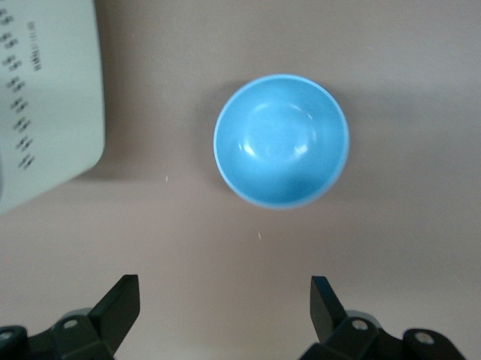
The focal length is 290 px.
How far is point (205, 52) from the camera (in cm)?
31.5
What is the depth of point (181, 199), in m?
0.365
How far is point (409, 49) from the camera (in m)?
0.312
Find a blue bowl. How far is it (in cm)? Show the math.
Location: (281, 135)
Opposite edges: (213, 141), (348, 141)
Apparent span = 348 - 213 = 135 px
Real span ≈ 13.7 cm
Depth = focal length * real span / apparent span = 290 * 13.7 / 135 = 29.4 cm
